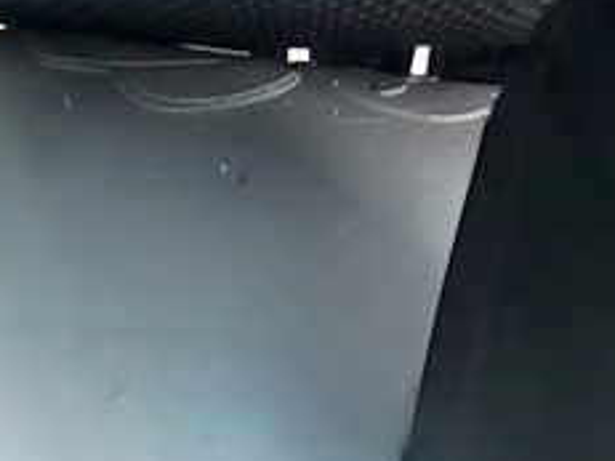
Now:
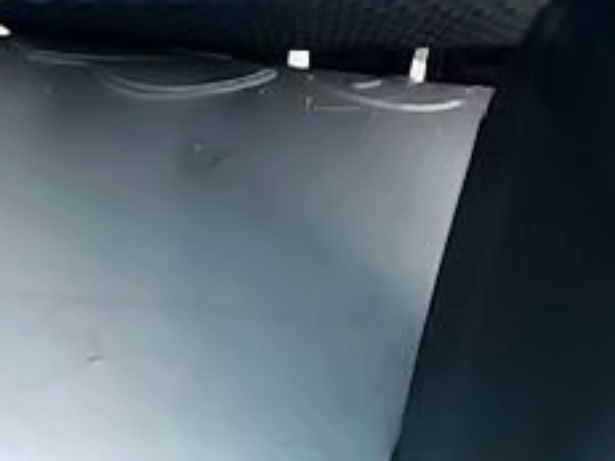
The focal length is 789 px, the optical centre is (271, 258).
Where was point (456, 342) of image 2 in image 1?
on the gripper
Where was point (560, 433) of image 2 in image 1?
on the gripper
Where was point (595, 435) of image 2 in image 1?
on the gripper
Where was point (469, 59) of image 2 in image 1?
on the gripper
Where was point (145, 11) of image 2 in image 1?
on the gripper
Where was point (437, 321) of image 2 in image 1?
on the gripper
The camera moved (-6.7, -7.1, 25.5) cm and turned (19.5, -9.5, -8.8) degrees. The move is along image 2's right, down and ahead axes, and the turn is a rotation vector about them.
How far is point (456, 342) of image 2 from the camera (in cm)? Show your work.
In image 1: it moves with the camera, so can't triangulate
Estimated depth ≈ 6.1 cm
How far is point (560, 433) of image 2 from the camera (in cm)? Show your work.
In image 1: it moves with the camera, so can't triangulate
Estimated depth ≈ 5.2 cm
